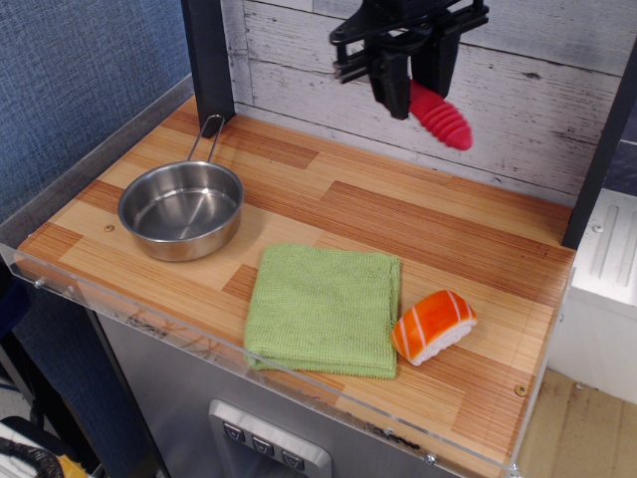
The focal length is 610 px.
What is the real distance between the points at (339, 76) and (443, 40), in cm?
6.4
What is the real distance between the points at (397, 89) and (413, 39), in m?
0.029
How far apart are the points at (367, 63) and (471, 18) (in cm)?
7.2
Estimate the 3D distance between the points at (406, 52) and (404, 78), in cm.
1.5
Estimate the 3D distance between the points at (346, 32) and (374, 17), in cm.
2.0
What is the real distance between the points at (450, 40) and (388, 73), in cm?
4.2
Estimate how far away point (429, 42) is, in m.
0.357
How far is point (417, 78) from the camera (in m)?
0.395
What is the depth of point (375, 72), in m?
0.357
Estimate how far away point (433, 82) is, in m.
0.378
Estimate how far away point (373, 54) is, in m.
0.346
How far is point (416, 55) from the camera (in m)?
0.383
